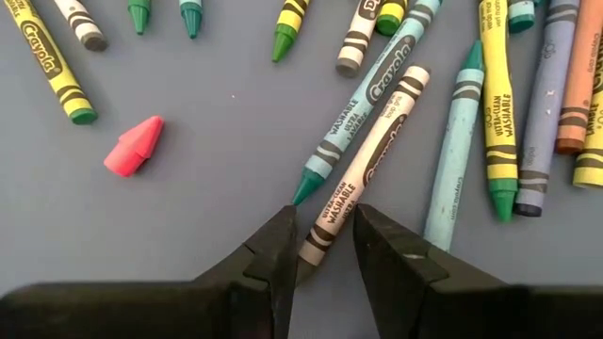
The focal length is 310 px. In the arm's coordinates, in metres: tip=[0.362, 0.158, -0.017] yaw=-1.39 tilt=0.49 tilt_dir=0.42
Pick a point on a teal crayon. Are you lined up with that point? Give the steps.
Teal crayon: pixel (363, 99)
Going straight down, the gripper lands at: (331, 219)
Offset right in the image ~ 0.011 m
Offset up in the image ~ 0.040 m
Image right, in the arm's axes = (cos(yaw), sin(yaw)) = (cos(-1.39), sin(-1.39)) = (0.180, -0.984)
Image up, in the arm's axes = (-sin(yaw), cos(yaw)) = (0.984, 0.180)
Move = offset right * image right + offset up * image up = 0.011 * (0.180, -0.984) + 0.040 * (0.984, 0.180) = (0.041, -0.004) m
Target = tip + move = (0.362, 0.158) + (0.041, -0.004) = (0.403, 0.154) m
Distance to move = sqrt(0.041**2 + (-0.004)**2) = 0.041 m
Lined up (within 0.02 m)? 0.041 >= 0.02, so no
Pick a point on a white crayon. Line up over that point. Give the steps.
White crayon: pixel (366, 161)
Going straight down, the gripper lands at: (331, 219)
Offset right in the image ~ 0.011 m
Offset up in the image ~ 0.018 m
Image right, in the arm's axes = (cos(yaw), sin(yaw)) = (cos(-1.39), sin(-1.39)) = (0.180, -0.984)
Image up, in the arm's axes = (-sin(yaw), cos(yaw)) = (0.984, 0.180)
Move = offset right * image right + offset up * image up = 0.011 * (0.180, -0.984) + 0.018 * (0.984, 0.180) = (0.020, -0.008) m
Target = tip + move = (0.362, 0.158) + (0.020, -0.008) = (0.382, 0.150) m
Distance to move = sqrt(0.020**2 + (-0.008)**2) = 0.022 m
Already lined up (within 0.02 m)? 0.022 >= 0.02, so no
